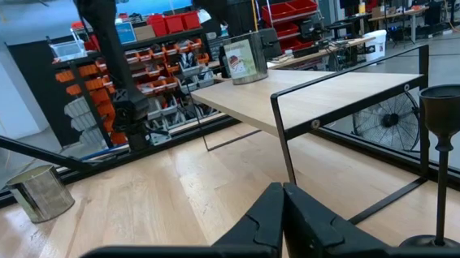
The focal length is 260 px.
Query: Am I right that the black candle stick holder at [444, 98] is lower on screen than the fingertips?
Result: No.
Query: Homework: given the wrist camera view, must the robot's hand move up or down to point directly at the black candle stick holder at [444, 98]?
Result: The gripper should go up.
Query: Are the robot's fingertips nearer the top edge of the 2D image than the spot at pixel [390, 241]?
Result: Yes.
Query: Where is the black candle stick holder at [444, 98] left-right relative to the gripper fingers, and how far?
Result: Around 115 mm right.
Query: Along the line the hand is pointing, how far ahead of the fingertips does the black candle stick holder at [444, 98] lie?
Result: 77 mm ahead.
